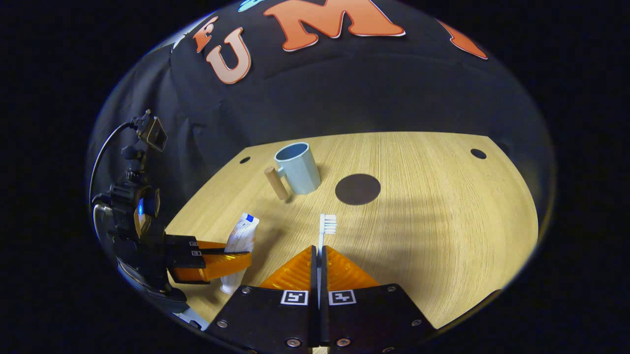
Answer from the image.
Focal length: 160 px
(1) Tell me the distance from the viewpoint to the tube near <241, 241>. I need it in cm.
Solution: 18.2 cm
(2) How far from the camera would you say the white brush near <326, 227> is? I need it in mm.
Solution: 146 mm
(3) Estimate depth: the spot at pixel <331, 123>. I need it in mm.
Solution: 499 mm
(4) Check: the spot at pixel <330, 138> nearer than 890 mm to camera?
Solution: yes
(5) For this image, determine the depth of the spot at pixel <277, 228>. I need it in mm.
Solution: 267 mm
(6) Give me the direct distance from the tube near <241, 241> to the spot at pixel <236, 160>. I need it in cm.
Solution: 52.0 cm
